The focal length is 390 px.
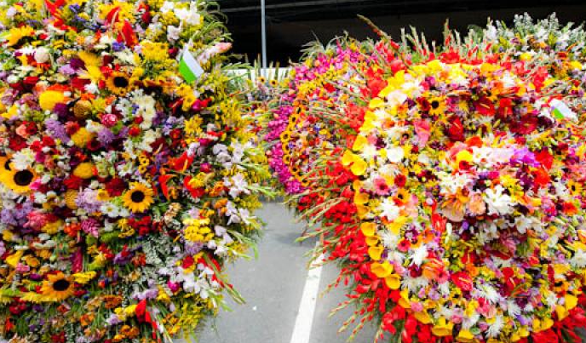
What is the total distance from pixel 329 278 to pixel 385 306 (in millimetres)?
2468

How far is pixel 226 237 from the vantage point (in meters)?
2.15

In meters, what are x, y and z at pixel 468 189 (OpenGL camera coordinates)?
(0.99, -0.10, -2.18)

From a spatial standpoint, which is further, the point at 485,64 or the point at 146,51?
the point at 485,64

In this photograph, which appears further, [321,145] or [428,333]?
[321,145]

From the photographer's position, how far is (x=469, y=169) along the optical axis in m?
2.23

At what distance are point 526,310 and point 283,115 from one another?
12.0ft

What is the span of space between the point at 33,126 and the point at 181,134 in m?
0.72

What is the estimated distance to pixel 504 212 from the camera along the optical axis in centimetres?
210

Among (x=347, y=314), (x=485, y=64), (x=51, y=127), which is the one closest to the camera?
(x=51, y=127)

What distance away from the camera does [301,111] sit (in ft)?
16.5

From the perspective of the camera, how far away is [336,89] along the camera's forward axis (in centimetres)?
479

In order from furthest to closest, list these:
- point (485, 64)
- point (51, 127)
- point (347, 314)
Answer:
point (347, 314)
point (485, 64)
point (51, 127)

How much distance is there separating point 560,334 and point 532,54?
282 cm

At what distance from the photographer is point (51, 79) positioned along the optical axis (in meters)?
2.01

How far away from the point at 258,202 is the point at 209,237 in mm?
456

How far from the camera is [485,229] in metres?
2.21

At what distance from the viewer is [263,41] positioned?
1590cm

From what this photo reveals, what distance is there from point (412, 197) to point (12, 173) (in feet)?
7.04

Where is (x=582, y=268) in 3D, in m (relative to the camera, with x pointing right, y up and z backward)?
(1.75, -0.59, -2.35)

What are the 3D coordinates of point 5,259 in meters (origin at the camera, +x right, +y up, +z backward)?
(-1.43, -0.44, -1.95)

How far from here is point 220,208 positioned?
2.17 metres

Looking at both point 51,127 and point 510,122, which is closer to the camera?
point 51,127
